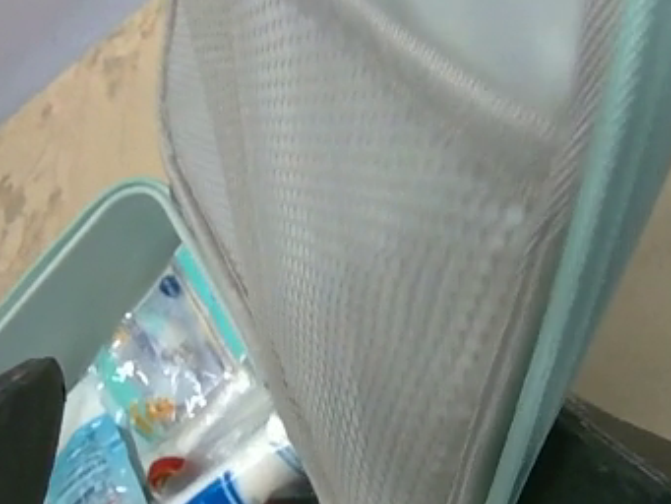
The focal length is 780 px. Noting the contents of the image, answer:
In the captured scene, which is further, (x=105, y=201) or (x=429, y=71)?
(x=105, y=201)

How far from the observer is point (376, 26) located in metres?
0.107

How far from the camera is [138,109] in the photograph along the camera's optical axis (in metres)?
0.504

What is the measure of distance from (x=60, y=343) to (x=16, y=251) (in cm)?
15.8

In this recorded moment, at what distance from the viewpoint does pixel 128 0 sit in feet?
1.819

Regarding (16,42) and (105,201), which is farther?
(16,42)

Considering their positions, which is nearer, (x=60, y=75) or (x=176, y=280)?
(x=176, y=280)

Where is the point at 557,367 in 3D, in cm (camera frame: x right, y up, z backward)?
(2.4, -1.3, -8.7)

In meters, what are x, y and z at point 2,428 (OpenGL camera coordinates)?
(-0.052, -0.027, -0.115)

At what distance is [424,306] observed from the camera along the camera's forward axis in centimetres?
10.0

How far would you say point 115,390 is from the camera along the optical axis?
39.0 cm

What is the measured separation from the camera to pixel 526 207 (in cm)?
8.3

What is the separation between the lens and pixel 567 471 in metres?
0.107

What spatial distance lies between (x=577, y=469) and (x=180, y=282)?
0.301 meters

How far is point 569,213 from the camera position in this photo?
77 mm

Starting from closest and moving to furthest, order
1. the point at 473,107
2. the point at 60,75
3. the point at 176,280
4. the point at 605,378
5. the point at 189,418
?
the point at 473,107, the point at 605,378, the point at 189,418, the point at 176,280, the point at 60,75

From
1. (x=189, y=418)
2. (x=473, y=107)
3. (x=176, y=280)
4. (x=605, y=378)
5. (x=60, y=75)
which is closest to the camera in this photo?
(x=473, y=107)

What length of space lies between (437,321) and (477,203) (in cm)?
1.7

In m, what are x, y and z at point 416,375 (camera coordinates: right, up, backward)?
(0.011, -0.016, -0.104)

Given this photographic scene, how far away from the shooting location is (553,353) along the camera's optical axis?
85mm

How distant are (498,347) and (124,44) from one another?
0.500 meters
